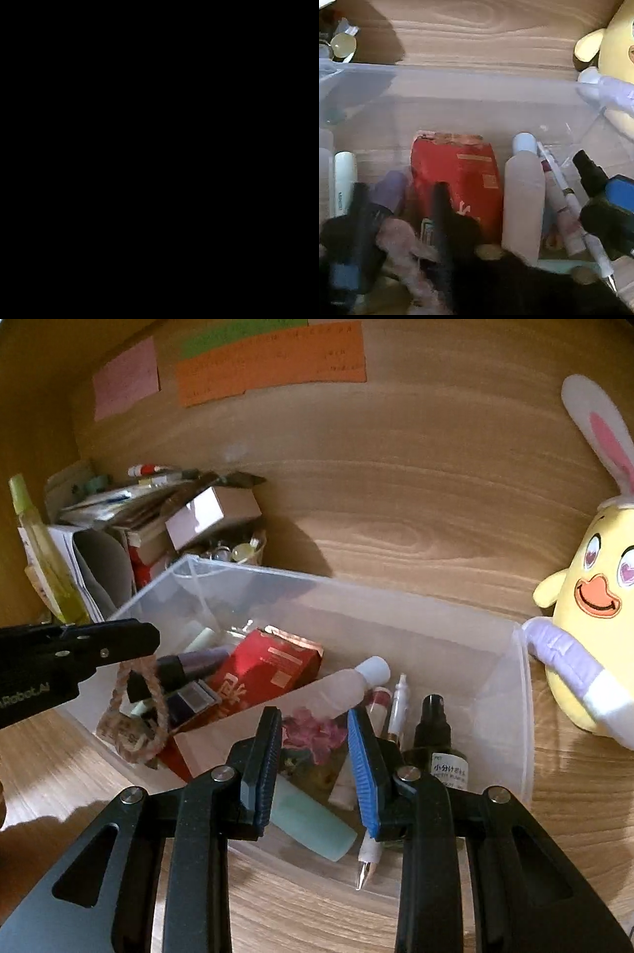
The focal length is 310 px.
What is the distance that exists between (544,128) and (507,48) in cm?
12.3

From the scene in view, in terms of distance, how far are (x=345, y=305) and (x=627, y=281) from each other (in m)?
0.24

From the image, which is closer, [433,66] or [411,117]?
[411,117]

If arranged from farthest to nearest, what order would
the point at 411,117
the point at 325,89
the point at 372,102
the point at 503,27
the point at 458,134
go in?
the point at 503,27, the point at 458,134, the point at 411,117, the point at 372,102, the point at 325,89

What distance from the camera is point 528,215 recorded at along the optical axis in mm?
198

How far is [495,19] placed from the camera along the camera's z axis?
1.002 feet

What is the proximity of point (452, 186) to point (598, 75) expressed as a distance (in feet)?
0.78

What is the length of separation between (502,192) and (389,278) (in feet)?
0.30

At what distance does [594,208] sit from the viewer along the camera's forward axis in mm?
160

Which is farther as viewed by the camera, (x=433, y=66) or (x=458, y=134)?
(x=433, y=66)

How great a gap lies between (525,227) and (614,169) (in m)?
0.13

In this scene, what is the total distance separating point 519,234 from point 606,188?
6.1 centimetres

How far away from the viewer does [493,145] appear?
260mm

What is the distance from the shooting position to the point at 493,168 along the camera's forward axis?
0.21m

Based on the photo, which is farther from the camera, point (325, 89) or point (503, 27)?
point (503, 27)

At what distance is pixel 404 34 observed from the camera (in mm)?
280

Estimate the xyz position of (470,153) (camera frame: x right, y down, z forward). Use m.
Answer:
(-0.004, -0.003, 0.212)

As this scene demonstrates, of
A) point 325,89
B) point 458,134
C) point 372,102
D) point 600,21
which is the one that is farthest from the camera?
point 600,21

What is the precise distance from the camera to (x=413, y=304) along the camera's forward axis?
0.472 feet

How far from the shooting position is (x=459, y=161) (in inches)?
8.03

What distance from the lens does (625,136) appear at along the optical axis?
26.0 cm

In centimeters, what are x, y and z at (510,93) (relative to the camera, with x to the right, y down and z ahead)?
(2.5, -4.4, 22.0)

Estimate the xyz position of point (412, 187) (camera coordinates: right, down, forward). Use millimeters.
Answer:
(-39, 18, 188)
